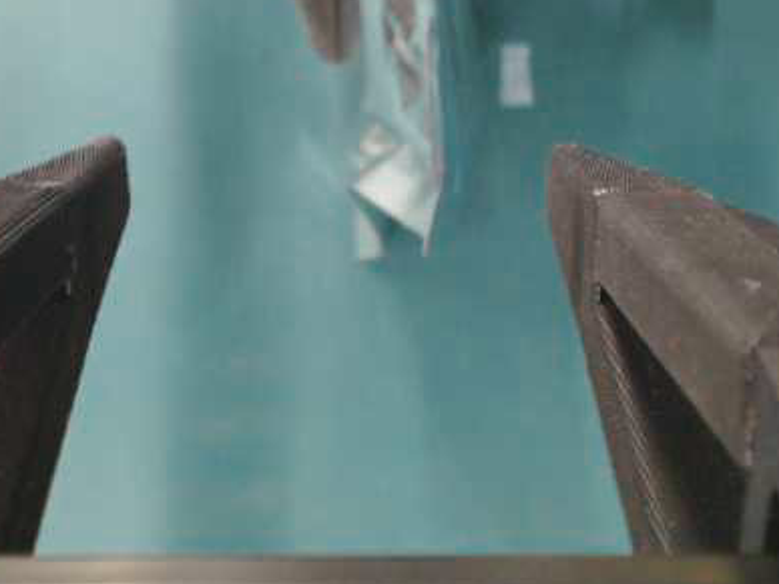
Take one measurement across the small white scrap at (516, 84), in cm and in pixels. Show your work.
Real span ≈ 2.0 cm
Opposite edges: (516, 43), (516, 107)
Apparent span = 107 - 43 = 64 px
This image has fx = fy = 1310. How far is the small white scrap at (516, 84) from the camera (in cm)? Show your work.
Depth = focal length * real span / apparent span = 1310 * 2.0 / 64 = 40.9 cm
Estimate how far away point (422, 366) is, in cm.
37.5
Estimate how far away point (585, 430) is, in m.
0.38
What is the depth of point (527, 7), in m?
0.40
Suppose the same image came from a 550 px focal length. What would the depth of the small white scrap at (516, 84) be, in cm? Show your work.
Depth = focal length * real span / apparent span = 550 * 2.0 / 64 = 17.2 cm
